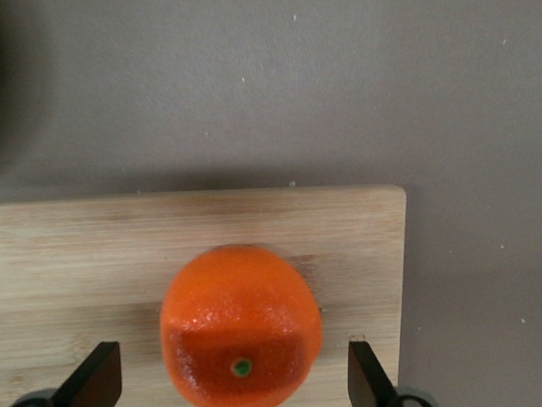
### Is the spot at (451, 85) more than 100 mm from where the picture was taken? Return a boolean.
True

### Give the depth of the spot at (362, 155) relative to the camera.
That's 21.5 cm.

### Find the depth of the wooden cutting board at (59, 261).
I'd say 19.2 cm.

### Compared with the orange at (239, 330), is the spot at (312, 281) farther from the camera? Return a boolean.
True

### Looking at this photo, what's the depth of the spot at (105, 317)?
Maybe 20.1 cm.

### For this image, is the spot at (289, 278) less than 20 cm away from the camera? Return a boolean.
True

